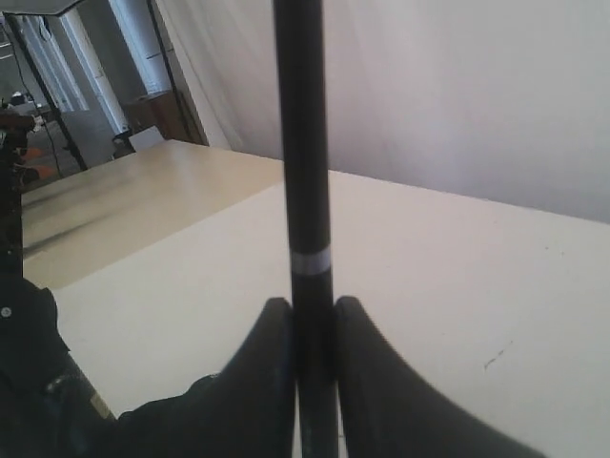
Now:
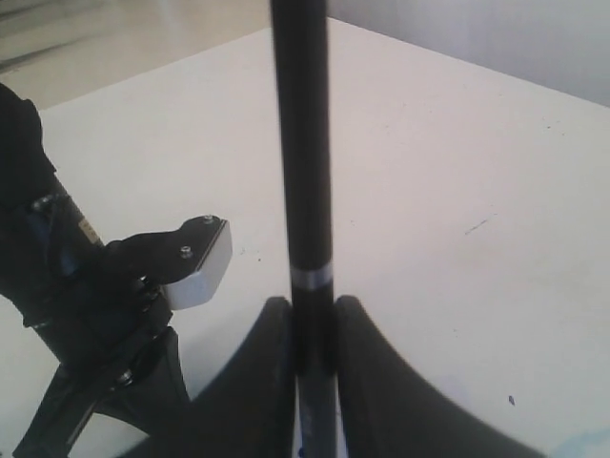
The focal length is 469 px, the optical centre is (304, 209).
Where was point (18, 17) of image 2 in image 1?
[51, 202]
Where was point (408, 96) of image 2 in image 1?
[408, 233]
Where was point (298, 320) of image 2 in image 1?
on the gripper
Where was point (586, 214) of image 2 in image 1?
[603, 333]
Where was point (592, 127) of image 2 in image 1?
[590, 243]
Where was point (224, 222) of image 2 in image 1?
hidden
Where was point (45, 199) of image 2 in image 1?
[58, 380]
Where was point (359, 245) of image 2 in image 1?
hidden
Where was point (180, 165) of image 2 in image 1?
[196, 325]
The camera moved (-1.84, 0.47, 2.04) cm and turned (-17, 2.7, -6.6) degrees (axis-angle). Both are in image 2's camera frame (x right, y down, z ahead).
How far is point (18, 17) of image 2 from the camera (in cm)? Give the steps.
Same point in image 1: (51, 202)
Lens distortion: small
With the camera's turn undone = (51, 202) rotated by (17, -2.7, 6.6) degrees = (16, 22)
Parallax in y = 22 − 17 = 5 px, too small to triangulate
Estimated depth ≈ 167.0 cm
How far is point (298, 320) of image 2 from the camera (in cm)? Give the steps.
Same point in image 1: it moves with the camera, so can't triangulate
Estimated depth ≈ 10.3 cm
